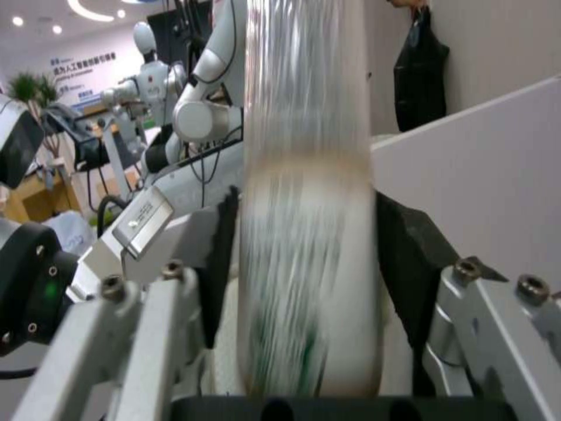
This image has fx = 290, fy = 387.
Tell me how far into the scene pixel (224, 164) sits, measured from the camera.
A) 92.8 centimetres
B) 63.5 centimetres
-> A) 92.8 centimetres
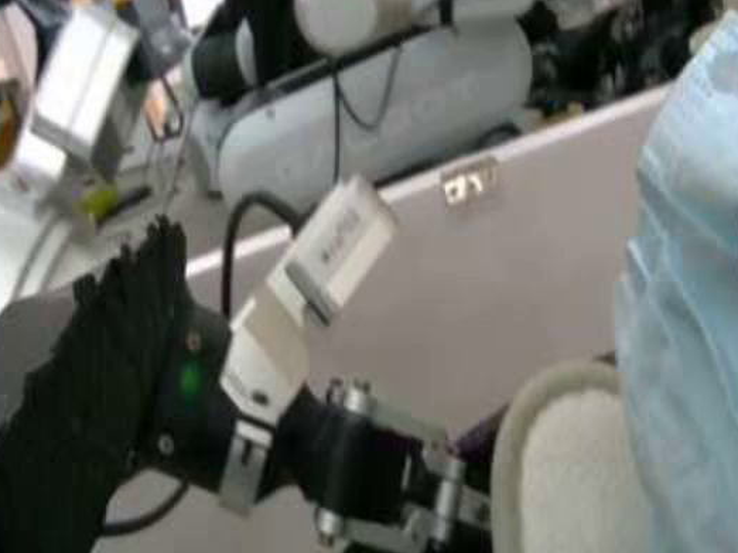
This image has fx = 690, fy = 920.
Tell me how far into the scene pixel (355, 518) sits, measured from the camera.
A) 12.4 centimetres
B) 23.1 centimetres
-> B) 23.1 centimetres
